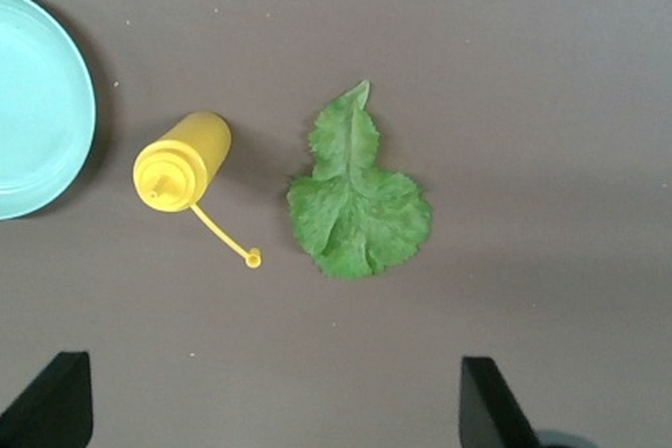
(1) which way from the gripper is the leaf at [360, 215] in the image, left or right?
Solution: Right
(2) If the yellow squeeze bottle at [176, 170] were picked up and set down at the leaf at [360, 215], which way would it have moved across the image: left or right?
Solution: Right
